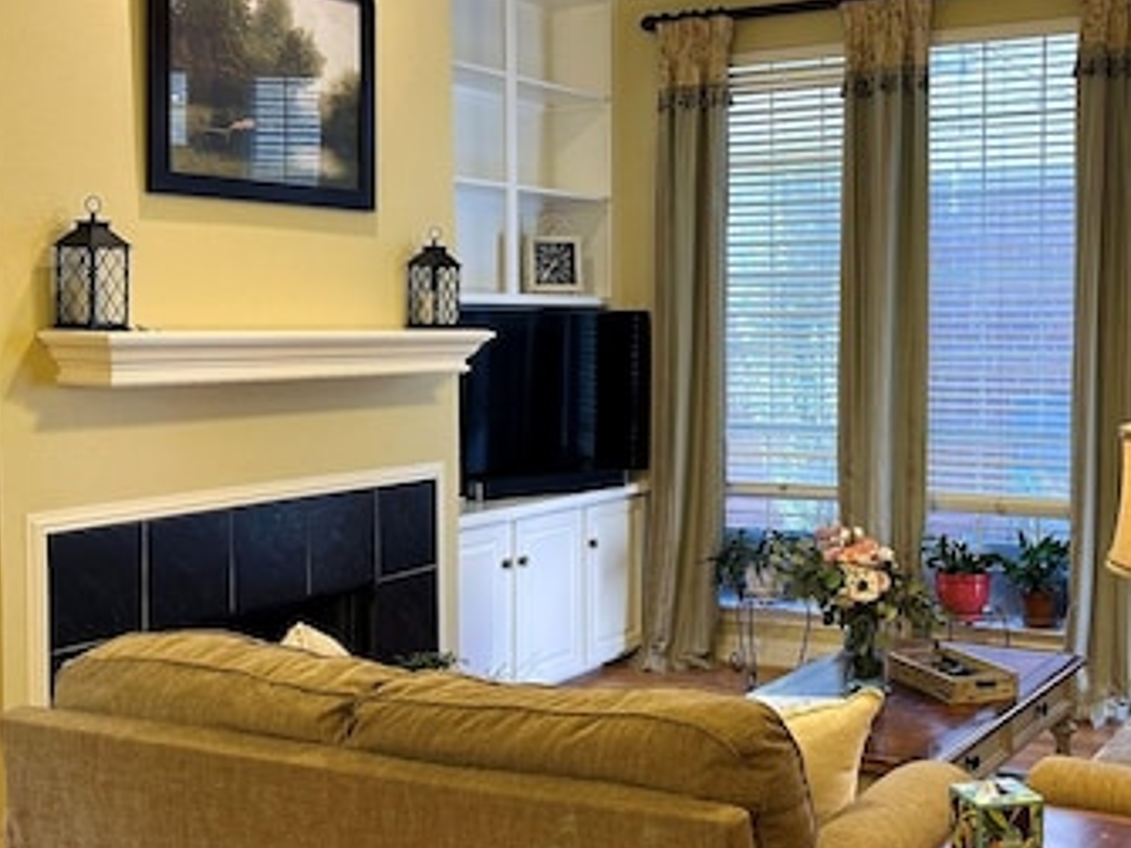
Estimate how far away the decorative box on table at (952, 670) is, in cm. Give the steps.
Endpoints: (886, 654), (1016, 698)
True span ≈ 36.5 cm
Span in pixels = sqrt((1016 - 886)^2 + (698 - 654)^2) = 137 px
Focal length ≈ 1440 px
Distance from the camera = focal length * true span / span in pixels = 1440 * 36.5 / 137 = 383.6 cm
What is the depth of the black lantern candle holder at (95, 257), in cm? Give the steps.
Endpoints: (91, 199), (91, 330)
True span ≈ 32.2 cm
Span in pixels = 330 - 199 = 131 px
Distance from the camera = focal length * true span / span in pixels = 1440 * 32.2 / 131 = 354.0 cm
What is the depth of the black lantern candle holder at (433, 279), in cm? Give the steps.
Endpoints: (434, 229), (433, 328)
True span ≈ 32.0 cm
Span in pixels = sqrt((434 - 433)^2 + (328 - 229)^2) = 99 px
Distance from the camera = focal length * true span / span in pixels = 1440 * 32.0 / 99 = 465.5 cm
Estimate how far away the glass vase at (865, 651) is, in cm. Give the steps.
Endpoints: (856, 606), (860, 685)
True span ≈ 21.5 cm
Span in pixels = sqrt((860 - 856)^2 + (685 - 606)^2) = 79 px
Distance from the camera = focal length * true span / span in pixels = 1440 * 21.5 / 79 = 391.9 cm
